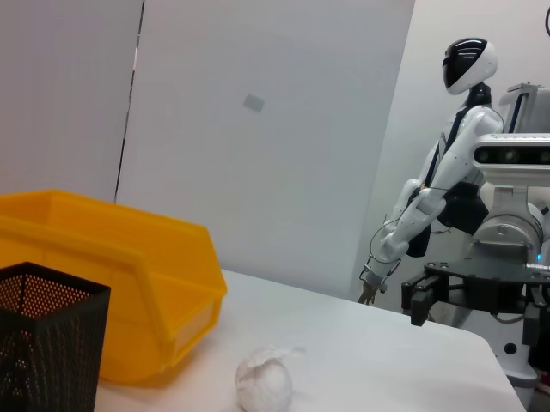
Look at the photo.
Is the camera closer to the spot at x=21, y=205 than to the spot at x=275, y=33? yes
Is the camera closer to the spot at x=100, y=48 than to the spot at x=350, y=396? no
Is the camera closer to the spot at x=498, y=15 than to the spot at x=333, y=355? no
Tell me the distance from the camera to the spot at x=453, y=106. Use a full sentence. The distance between the lens and the spot at x=453, y=106 is 2.469 m.
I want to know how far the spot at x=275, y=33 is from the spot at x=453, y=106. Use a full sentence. The spot at x=275, y=33 and the spot at x=453, y=106 sit about 1.893 m from each other.
